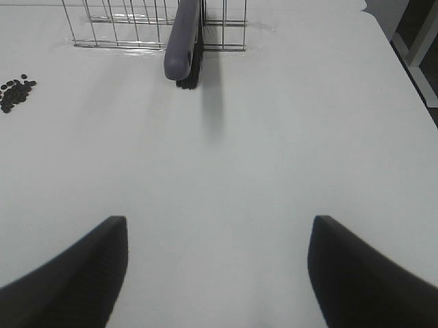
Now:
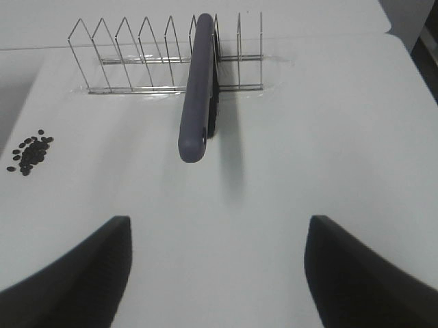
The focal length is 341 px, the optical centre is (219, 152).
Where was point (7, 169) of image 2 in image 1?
out of view
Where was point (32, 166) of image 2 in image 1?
[13, 105]
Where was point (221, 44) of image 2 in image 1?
[207, 10]
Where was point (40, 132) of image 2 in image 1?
[23, 76]
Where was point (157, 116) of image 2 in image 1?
[141, 68]
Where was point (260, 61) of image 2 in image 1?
[244, 27]
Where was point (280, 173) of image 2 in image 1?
[259, 119]
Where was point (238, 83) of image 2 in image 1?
[222, 43]
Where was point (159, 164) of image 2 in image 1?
[142, 108]
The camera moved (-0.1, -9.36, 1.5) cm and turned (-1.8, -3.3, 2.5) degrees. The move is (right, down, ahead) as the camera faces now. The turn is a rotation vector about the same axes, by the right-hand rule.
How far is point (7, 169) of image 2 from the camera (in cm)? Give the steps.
Match in image 1: out of view, so can't triangulate
Depth by eye: about 50.2 cm
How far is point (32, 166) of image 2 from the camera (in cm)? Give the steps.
Match in image 1: (13, 105)
Lens distortion: small
Corrected for the turn = (13, 105) rotated by (1.8, 3.3, -2.5) degrees = (36, 104)
Shift in y = 104 - 166 = -62 px
Pixels from centre = 104 - 152 = -48 px
Depth = (focal length * move down - pixels from centre * move ahead) / shift = (341 * (-9.36) - (-48) * 1.5) / (-62) = (-3191.76 - (-72)) / (-62) = -3119.76 / (-62) = 50.3 cm
